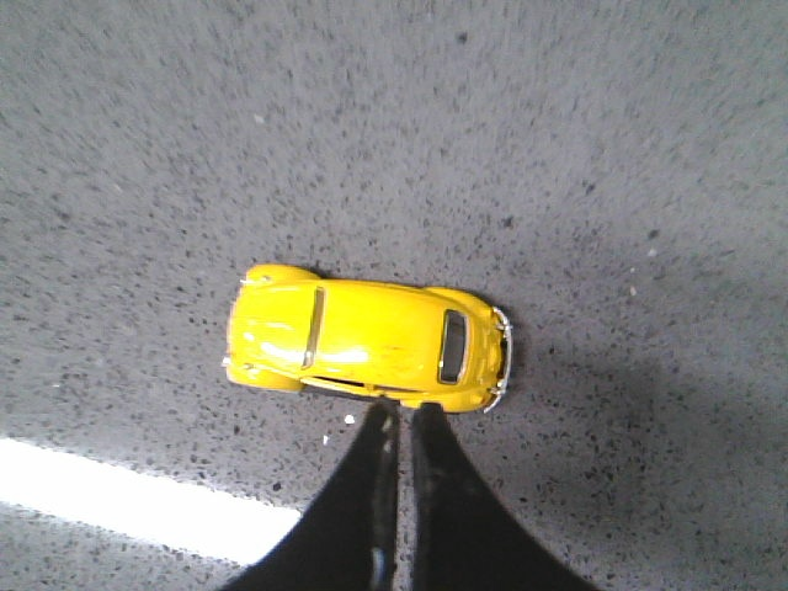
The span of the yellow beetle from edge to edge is 4.2 cm.
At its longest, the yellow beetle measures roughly 10.9 cm.
